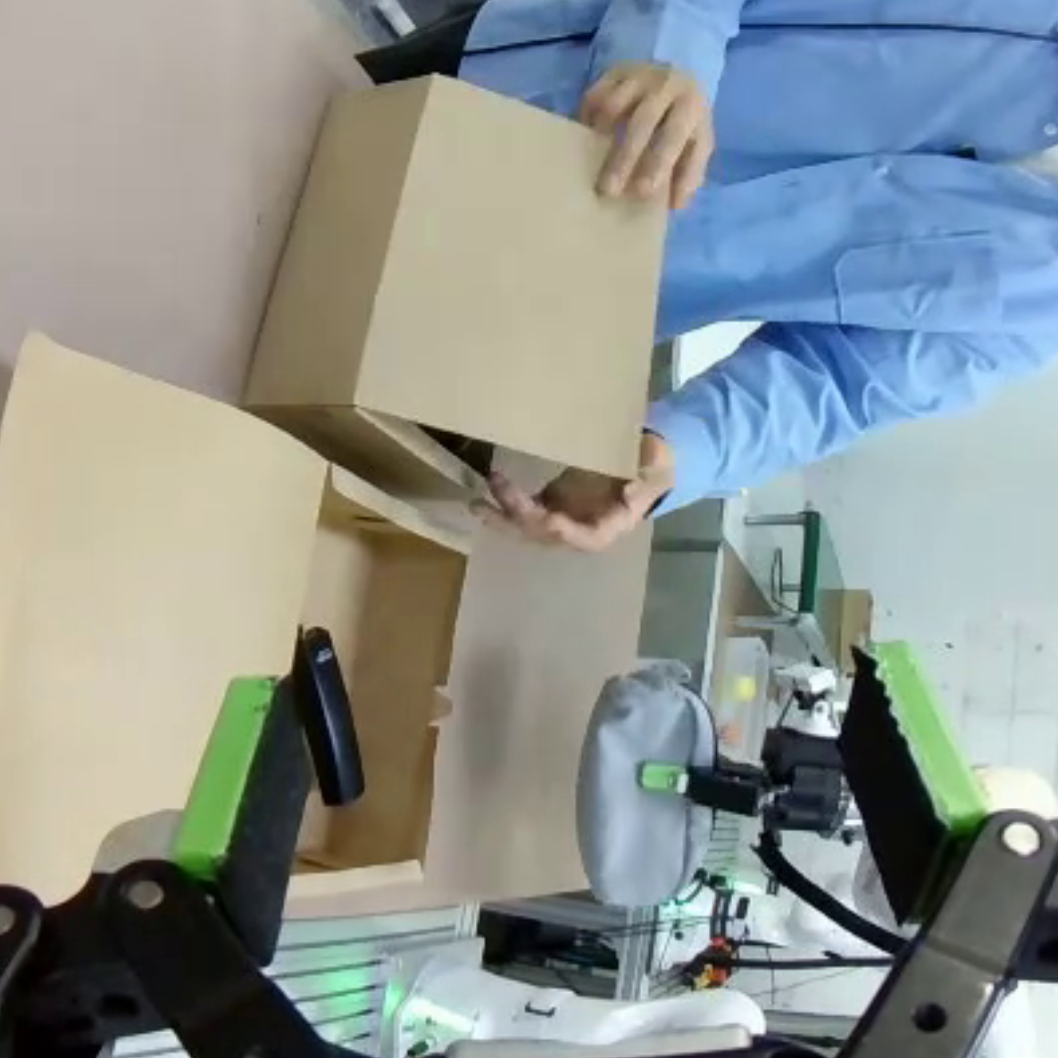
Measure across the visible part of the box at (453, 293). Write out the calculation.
True size: about 26.0 cm
Opposite edges: (286, 248), (648, 346)
Size in pixels = sqrt((648 - 286)^2 + (346 - 248)^2) = 375 px
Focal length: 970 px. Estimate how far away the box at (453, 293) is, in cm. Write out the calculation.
Distance from the camera = focal length * true size / size in pixels = 970 * 26.0 / 375 = 67.3 cm
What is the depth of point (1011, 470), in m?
3.42
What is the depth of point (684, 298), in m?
0.84
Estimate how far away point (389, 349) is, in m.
0.57
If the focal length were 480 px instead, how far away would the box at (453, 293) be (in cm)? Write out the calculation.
Distance from the camera = focal length * true size / size in pixels = 480 * 26.0 / 375 = 33.3 cm
